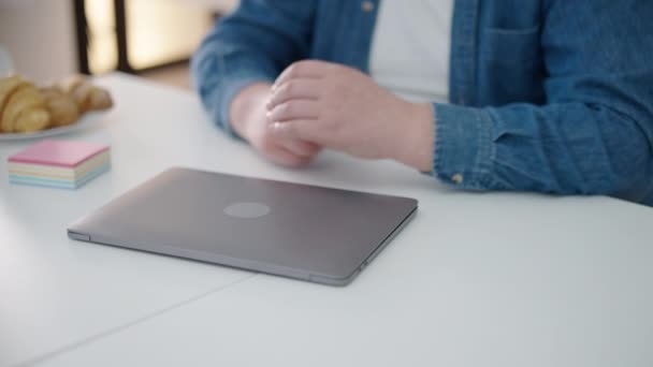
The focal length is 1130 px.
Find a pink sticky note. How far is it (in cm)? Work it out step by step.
Pixel: (58, 152)
Edges: (9, 158), (107, 148)
Span in pixels = sqrt((107 - 9)^2 + (158 - 148)^2) = 99 px
Real span: about 10.5 cm
Distance = focal length * real span / span in pixels = 1130 * 10.5 / 99 = 119.8 cm
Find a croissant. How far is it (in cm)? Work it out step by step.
Pixel: (86, 93)
Edges: (60, 82), (110, 106)
Span in pixels = sqrt((110 - 60)^2 + (106 - 82)^2) = 55 px
Real span: about 6.8 cm
Distance = focal length * real span / span in pixels = 1130 * 6.8 / 55 = 139.7 cm
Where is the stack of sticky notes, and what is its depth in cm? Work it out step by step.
Pixel: (59, 163)
Edges: (9, 169), (109, 159)
Span in pixels = sqrt((109 - 9)^2 + (169 - 159)^2) = 100 px
Real span: about 10.5 cm
Distance = focal length * real span / span in pixels = 1130 * 10.5 / 100 = 118.7 cm
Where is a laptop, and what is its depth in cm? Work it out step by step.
Pixel: (251, 222)
Edges: (74, 222), (396, 232)
Span in pixels = sqrt((396 - 74)^2 + (232 - 222)^2) = 322 px
Real span: about 30.2 cm
Distance = focal length * real span / span in pixels = 1130 * 30.2 / 322 = 106.0 cm
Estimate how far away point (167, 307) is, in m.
0.947
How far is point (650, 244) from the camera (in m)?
1.079
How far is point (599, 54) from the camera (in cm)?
122.5
